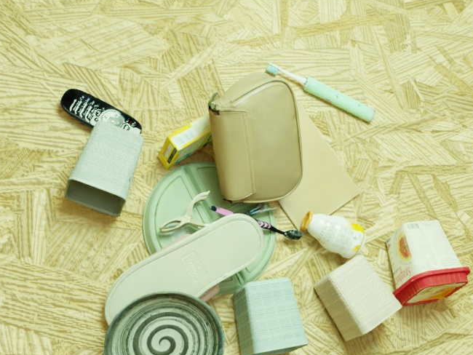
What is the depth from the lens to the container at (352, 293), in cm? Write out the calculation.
Opposite edges: (334, 269), (374, 328)
Actual span parallel to the image plane ≈ 11.9 cm
Span in the image = sqrt((374 - 334)^2 + (328 - 269)^2) = 71 px
Focal length ≈ 670 px
Distance = focal length * actual span / span in the image = 670 * 11.9 / 71 = 112.3 cm
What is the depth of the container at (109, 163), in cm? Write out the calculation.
Opposite edges: (119, 127), (90, 208)
Actual span parallel to the image plane ≈ 13.4 cm
Span in the image = sqrt((119 - 90)^2 + (208 - 127)^2) = 86 px
Distance = focal length * actual span / span in the image = 670 * 13.4 / 86 = 104.4 cm
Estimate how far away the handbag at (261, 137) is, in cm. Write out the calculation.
Opposite edges: (256, 72), (256, 202)
Actual span parallel to the image plane ≈ 20.7 cm
Span in the image = 202 - 72 = 130 px
Distance = focal length * actual span / span in the image = 670 * 20.7 / 130 = 106.7 cm
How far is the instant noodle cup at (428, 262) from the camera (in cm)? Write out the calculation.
Opposite edges: (427, 220), (427, 303)
Actual span parallel to the image plane ≈ 14.5 cm
Span in the image = 303 - 220 = 83 px
Distance = focal length * actual span / span in the image = 670 * 14.5 / 83 = 117.0 cm
